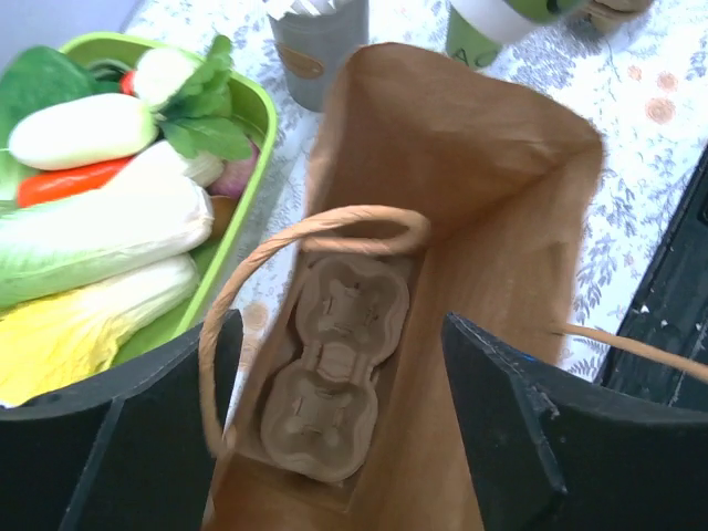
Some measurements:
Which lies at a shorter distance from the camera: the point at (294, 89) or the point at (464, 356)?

The point at (464, 356).

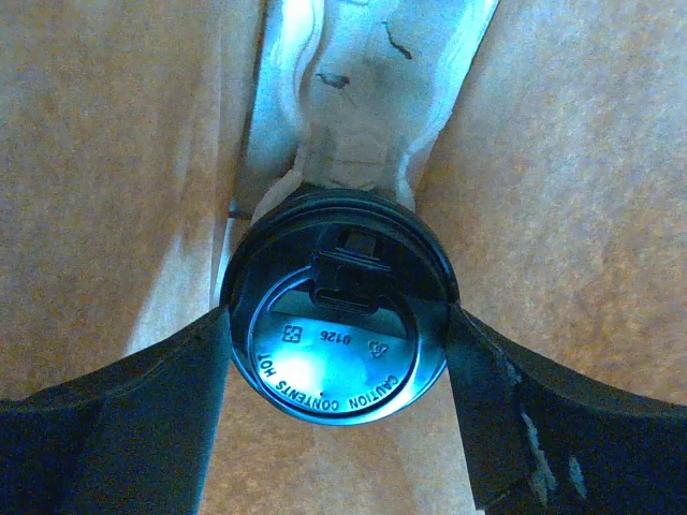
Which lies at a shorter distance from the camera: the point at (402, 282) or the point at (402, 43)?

The point at (402, 282).

